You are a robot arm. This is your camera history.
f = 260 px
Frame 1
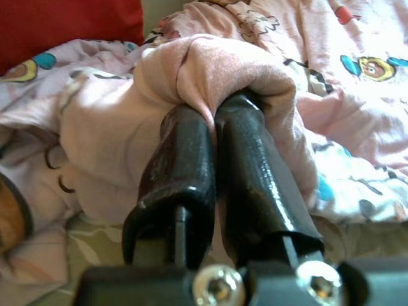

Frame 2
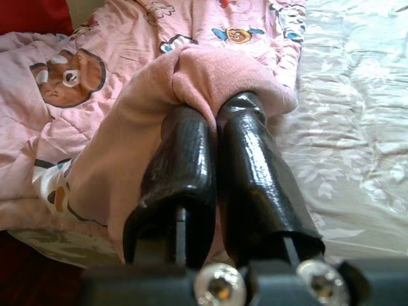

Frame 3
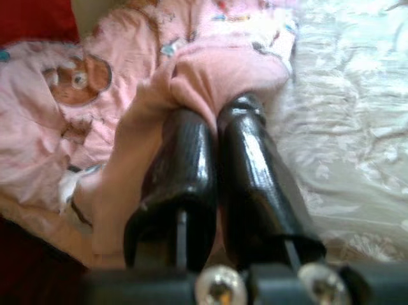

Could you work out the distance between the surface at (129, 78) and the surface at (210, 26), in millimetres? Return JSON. {"value_mm": 301}
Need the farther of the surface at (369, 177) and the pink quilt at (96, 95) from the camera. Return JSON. {"value": "pink quilt at (96, 95)"}
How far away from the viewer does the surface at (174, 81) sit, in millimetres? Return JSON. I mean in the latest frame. {"value_mm": 81}
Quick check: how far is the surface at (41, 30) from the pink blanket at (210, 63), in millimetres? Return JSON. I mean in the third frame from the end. {"value_mm": 490}
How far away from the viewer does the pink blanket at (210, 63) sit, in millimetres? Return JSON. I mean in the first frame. {"value_mm": 82}
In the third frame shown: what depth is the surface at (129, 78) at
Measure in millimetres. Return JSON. {"value_mm": 637}
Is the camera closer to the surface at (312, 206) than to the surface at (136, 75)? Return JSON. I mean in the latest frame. {"value": true}
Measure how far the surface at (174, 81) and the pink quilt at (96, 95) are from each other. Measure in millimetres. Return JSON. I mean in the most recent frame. {"value_mm": 583}
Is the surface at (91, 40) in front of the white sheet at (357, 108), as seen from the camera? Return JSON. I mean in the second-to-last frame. {"value": false}
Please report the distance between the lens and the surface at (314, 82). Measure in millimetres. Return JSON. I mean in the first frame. {"value_mm": 440}
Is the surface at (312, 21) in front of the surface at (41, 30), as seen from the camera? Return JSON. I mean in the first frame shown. {"value": false}
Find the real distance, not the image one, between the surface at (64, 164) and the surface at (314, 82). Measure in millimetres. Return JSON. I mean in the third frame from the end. {"value_mm": 413}
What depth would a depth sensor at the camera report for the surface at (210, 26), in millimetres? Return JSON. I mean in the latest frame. {"value_mm": 751}
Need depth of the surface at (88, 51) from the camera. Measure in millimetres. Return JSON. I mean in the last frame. {"value_mm": 698}
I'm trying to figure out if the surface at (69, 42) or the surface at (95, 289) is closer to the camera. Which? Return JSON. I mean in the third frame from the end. {"value": "surface at (95, 289)"}
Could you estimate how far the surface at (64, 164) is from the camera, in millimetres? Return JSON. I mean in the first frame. {"value_mm": 308}
